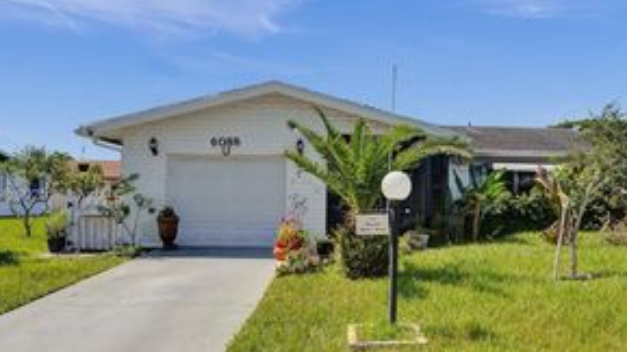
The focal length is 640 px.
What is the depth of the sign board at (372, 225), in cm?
684.8
